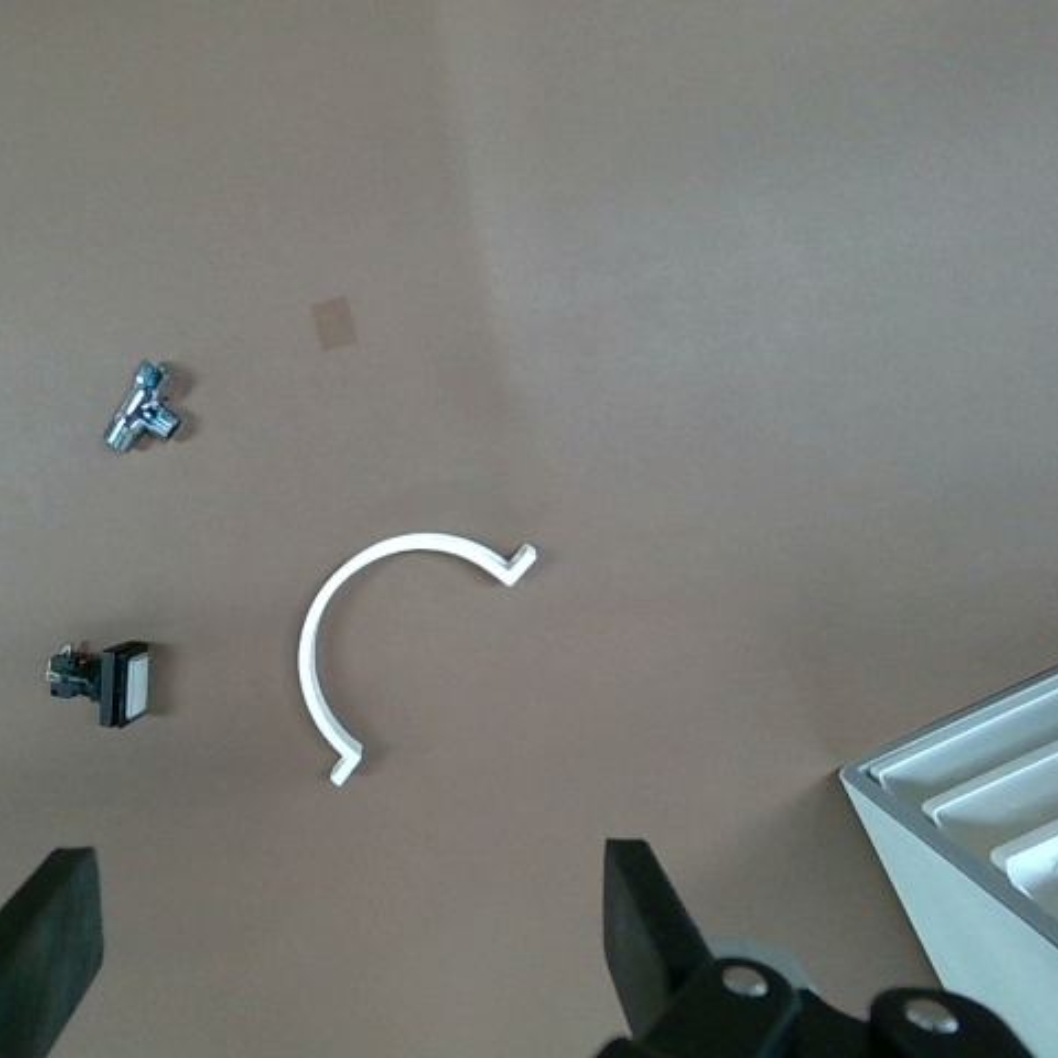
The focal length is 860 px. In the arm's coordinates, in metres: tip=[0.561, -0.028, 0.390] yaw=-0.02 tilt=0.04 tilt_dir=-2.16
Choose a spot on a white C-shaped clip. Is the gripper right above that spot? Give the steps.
White C-shaped clip: pixel (508, 571)
Going straight down, the gripper lands at: (408, 559)
Offset right in the picture ≈ 0.063 m
Offset up in the picture ≈ -0.006 m
Picture right, in the arm's axes = (cos(yaw), sin(yaw)) = (cos(-0.02), sin(-0.02)) = (1.000, -0.020)
Picture up, in the arm's axes = (-sin(yaw), cos(yaw)) = (0.020, 1.000)
Move = offset right × picture right + offset up × picture up = 0.063 × (1.000, -0.020) + (-0.006) × (0.020, 1.000) = (0.063, -0.007) m
New position = tip + move = (0.561, -0.028) + (0.063, -0.007) = (0.624, -0.035) m
Length of the move = √(0.063² + (-0.007)²) = 0.063 m
Lined up (within 0.02 m)? 0.063 ≥ 0.02, so no
